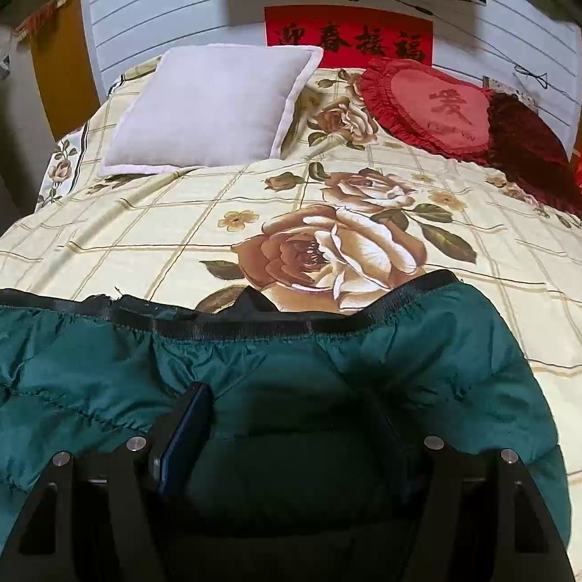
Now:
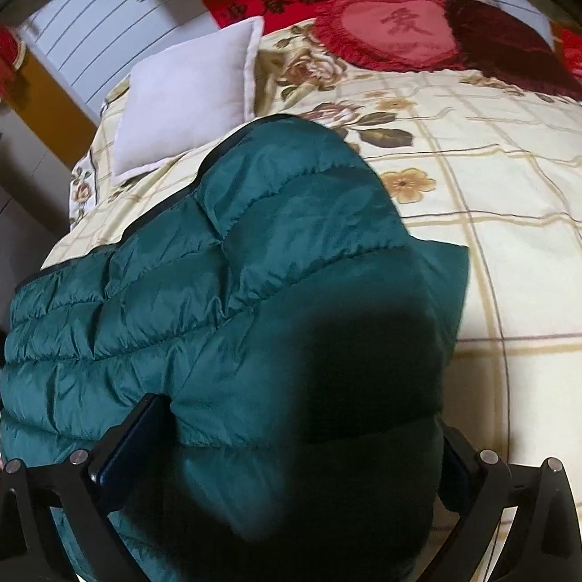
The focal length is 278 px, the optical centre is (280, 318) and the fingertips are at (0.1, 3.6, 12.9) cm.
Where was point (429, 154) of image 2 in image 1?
[491, 280]
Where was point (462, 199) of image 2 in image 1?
[522, 344]
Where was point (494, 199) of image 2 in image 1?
[542, 346]
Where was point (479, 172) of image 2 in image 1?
[531, 312]
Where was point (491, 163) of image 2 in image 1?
[539, 303]
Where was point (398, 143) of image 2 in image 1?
[463, 255]
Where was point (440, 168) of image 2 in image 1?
[502, 300]
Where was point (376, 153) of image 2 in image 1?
[442, 262]
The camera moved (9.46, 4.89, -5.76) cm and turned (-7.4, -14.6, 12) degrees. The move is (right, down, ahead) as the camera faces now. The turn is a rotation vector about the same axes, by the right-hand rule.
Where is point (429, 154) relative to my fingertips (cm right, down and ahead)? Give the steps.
Match in image 1: (491, 280)
Lens distortion: too large to triangulate
Estimated depth ≈ 20.2 cm
Right of the camera ≈ 14.2 cm
Down from the camera ≈ -15.6 cm
From the fingertips = (right, down, depth) - fingertips = (14.2, -15.6, 20.2) - (0.1, 3.6, 12.9) = (14.1, -19.2, 7.3) cm
Would the fingertips close on that exact spot? no
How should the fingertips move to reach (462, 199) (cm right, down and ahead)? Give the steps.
Match in image 1: (522, 344)
Lens distortion: too large to triangulate
Estimated depth ≈ 16.6 cm
Right of the camera ≈ 14.1 cm
Down from the camera ≈ -9.2 cm
From the fingertips = (right, down, depth) - fingertips = (14.1, -9.2, 16.6) - (0.1, 3.6, 12.9) = (14.0, -12.8, 3.7) cm
Would the fingertips close on that exact spot? no
